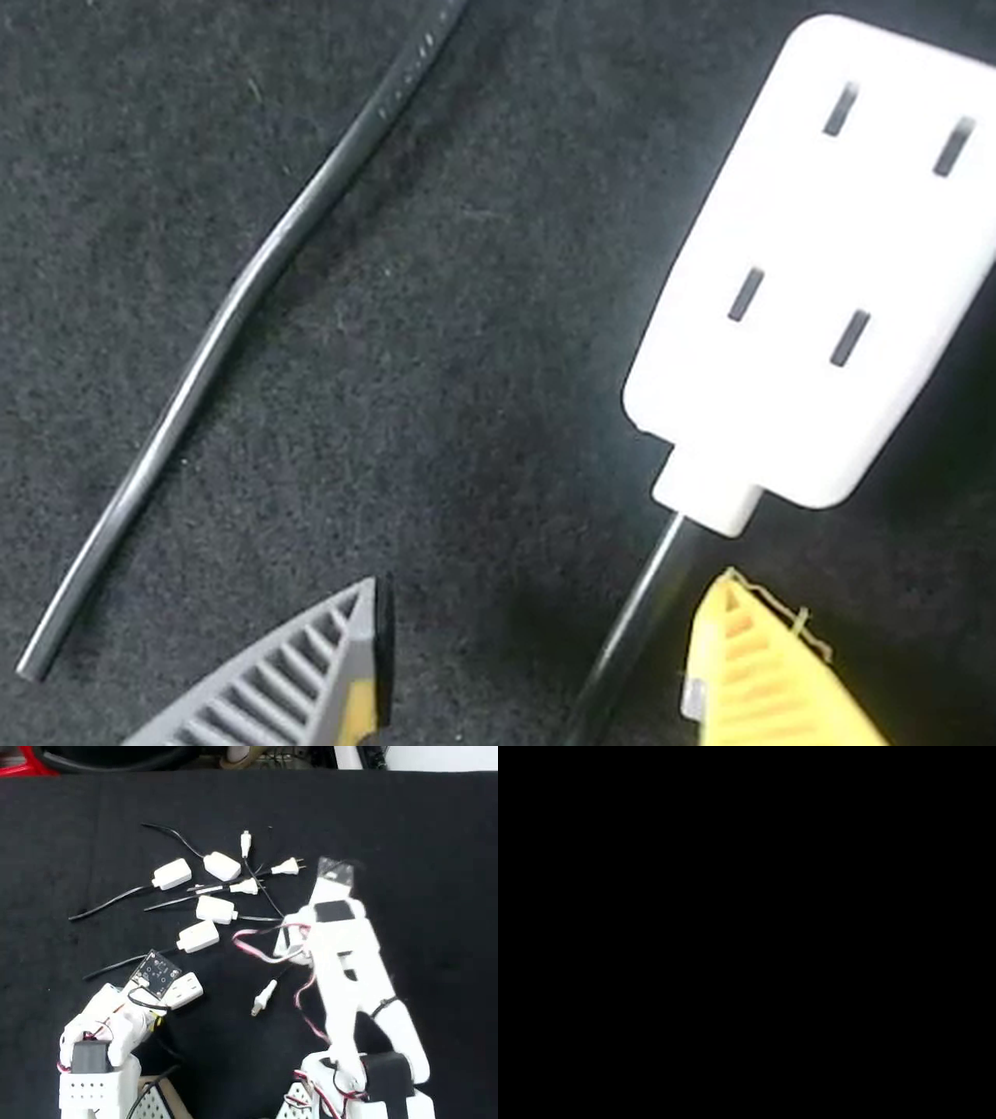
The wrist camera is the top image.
From where the picture was taken, the white outlet socket located at (847, 253) is about 4.1 in away.
The physical length of the white outlet socket located at (847, 253) comes to roughly 1.9 in.
The white outlet socket located at (847, 253) is approximately 1.2 in in width.
